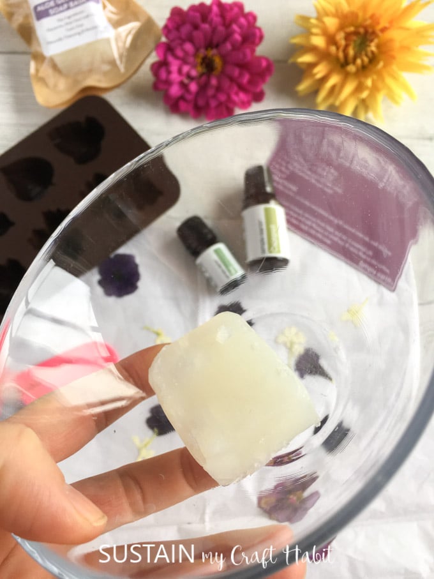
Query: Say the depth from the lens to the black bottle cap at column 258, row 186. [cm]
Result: 46.8cm
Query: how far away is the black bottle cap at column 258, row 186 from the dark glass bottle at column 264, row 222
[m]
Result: 0.023m
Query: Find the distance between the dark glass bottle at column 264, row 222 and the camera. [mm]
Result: 475mm
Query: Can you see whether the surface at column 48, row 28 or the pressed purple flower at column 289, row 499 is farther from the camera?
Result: the surface at column 48, row 28
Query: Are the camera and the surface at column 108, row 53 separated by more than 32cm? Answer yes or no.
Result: yes
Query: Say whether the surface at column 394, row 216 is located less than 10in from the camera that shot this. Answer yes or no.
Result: no
